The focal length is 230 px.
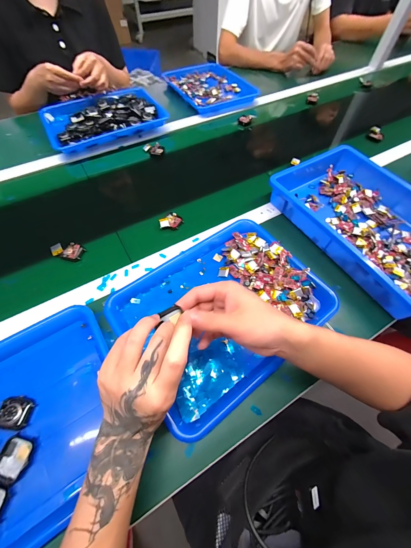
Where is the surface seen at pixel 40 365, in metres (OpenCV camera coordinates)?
(-0.264, 0.145, 0.361)

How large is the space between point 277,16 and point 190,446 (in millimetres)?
1430

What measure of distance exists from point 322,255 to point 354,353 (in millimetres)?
239

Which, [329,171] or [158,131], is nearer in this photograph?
[329,171]

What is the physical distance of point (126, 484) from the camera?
8.54 inches

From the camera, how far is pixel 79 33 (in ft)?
2.29

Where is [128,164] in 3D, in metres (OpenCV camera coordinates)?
(-0.215, -0.305, 0.630)

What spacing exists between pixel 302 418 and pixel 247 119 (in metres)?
0.81

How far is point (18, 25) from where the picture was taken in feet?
2.08

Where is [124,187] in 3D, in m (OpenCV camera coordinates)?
(-0.395, -0.421, 1.101)

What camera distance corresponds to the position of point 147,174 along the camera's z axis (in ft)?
3.77

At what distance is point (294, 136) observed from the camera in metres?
1.31

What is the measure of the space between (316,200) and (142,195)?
913 millimetres

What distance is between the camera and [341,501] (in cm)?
30.3

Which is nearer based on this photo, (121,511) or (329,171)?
(121,511)

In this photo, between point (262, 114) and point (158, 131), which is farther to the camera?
point (262, 114)

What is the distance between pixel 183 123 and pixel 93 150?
279mm

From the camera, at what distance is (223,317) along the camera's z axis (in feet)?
0.81

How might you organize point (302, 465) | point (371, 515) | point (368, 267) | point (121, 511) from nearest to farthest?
point (121, 511) < point (371, 515) < point (302, 465) < point (368, 267)

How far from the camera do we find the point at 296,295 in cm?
39.9

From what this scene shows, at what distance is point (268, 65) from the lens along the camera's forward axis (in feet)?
2.96

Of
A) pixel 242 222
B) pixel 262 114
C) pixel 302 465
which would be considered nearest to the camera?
pixel 302 465

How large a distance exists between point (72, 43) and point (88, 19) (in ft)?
0.28
